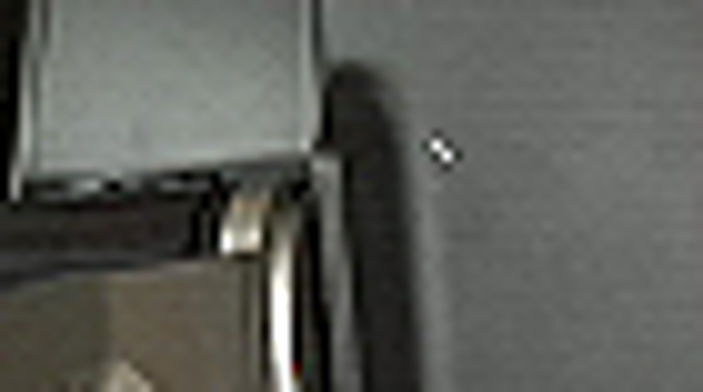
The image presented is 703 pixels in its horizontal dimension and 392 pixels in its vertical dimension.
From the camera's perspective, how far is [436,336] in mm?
394

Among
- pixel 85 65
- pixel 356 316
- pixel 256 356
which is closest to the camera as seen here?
pixel 256 356

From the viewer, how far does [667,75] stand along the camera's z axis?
1.301 ft

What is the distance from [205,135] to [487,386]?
182 millimetres

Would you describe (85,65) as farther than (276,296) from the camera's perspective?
Yes

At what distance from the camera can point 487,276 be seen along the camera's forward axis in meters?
0.40

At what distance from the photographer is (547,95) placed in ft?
1.32

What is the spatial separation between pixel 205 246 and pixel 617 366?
17.3 centimetres

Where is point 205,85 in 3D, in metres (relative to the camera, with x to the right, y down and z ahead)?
(-0.076, -0.057, 0.465)

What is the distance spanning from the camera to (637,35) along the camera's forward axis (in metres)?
0.40

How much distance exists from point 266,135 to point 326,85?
0.05m

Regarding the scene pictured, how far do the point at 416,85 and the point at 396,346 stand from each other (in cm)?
11.4

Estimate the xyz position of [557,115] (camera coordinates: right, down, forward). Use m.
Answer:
(0.087, -0.035, 0.401)

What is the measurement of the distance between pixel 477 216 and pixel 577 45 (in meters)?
0.09

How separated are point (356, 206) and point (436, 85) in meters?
0.07

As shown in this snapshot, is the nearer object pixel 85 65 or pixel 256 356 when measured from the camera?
pixel 256 356

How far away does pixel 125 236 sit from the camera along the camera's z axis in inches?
13.52

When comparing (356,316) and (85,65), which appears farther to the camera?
(85,65)

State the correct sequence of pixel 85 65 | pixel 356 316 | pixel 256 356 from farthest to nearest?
pixel 85 65 → pixel 356 316 → pixel 256 356

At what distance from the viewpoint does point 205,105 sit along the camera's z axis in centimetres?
46.4

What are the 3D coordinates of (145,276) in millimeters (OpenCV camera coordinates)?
(-62, 24, 270)

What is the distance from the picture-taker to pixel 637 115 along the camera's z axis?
0.40 meters

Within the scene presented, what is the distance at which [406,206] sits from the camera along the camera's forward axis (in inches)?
15.90
